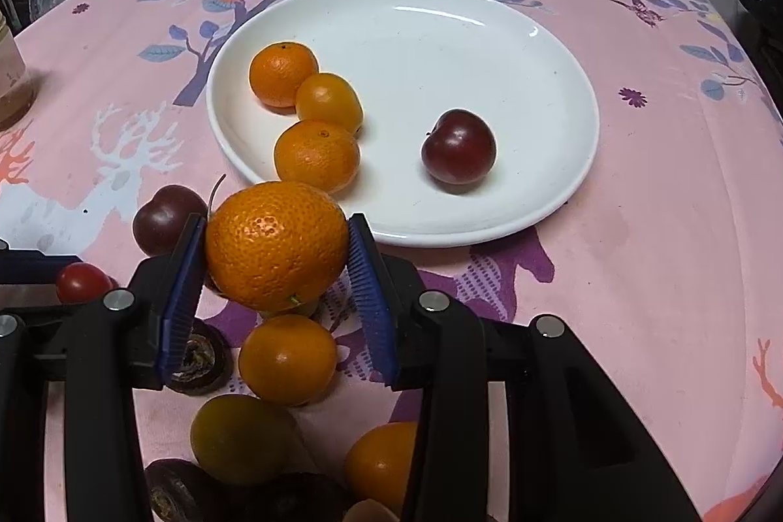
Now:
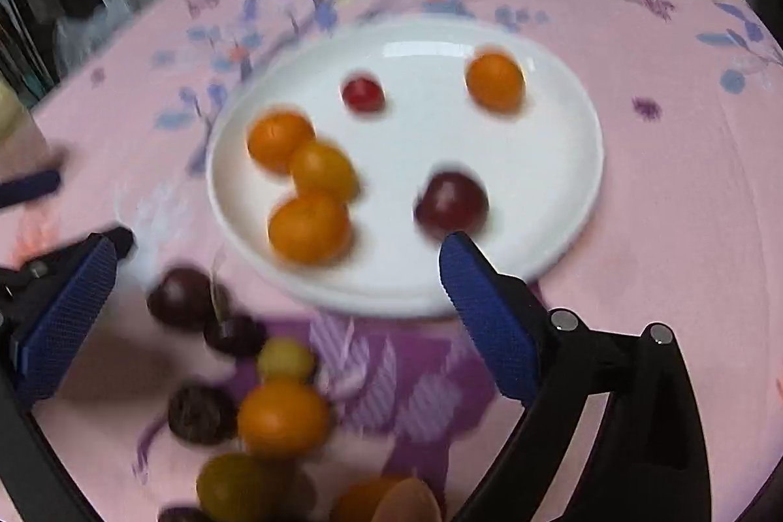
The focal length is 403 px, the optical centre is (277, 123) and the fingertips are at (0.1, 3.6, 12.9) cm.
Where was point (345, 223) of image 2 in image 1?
[356, 157]
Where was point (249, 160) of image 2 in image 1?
[250, 91]
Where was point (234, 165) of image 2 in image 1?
[234, 95]
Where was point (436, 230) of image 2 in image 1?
[444, 172]
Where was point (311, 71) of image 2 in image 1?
[318, 14]
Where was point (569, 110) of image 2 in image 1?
[568, 84]
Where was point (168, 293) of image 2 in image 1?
[156, 218]
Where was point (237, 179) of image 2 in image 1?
[237, 108]
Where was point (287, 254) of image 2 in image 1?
[296, 181]
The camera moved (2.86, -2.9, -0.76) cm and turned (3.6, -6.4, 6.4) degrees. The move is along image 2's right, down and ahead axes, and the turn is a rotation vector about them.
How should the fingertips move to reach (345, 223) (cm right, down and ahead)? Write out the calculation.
In image 1: (356, 157)
Lens distortion: small
Corrected for the turn = (356, 157) rotated by (-3.6, 6.4, -6.4) degrees = (410, 172)
Shift in x = 410 - 345 = 65 px
Pixels from centre = 410 - 277 = 133 px
Depth = (focal length * move right - pixels from centre * move ahead) / shift = (403 * 2.86 - 133 * (-0.76)) / 65 = (1152.58 - (-101.08)) / 65 = 1253.66 / 65 = 19.3 cm
Right of the camera = (x - centre x) * depth / focal length = (345 - 277) * 19.3 / 403 = 3.3 cm
Down from the camera = (y - centre y) * depth / focal length = (223 - 123) * 19.3 / 403 = 4.8 cm
From the fingertips = (right, down, depth) - fingertips = (3.3, 4.8, 19.3) - (0.1, 3.6, 12.9) = (3.2, 1.2, 6.4) cm
Would closing now pinch that exact spot? no
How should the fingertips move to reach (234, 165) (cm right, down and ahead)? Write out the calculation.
In image 1: (234, 95)
Lens distortion: small
Corrected for the turn = (234, 95) rotated by (-3.6, 6.4, -6.4) degrees = (278, 123)
Shift in x = 278 - 234 = 44 px
Pixels from centre = 278 - 277 = 1 px
Depth = (focal length * move right - pixels from centre * move ahead) / shift = (403 * 2.86 - 1 * (-0.76)) / 44 = (1152.58 - (-0.76)) / 44 = 1153.34 / 44 = 26.2 cm
Right of the camera = (x - centre x) * depth / focal length = (234 - 277) * 26.2 / 403 = -2.8 cm
Down from the camera = (y - centre y) * depth / focal length = (165 - 123) * 26.2 / 403 = 2.7 cm
From the fingertips = (right, down, depth) - fingertips = (-2.8, 2.7, 26.2) - (0.1, 3.6, 12.9) = (-2.9, -0.9, 13.3) cm
Would closing now pinch that exact spot? no
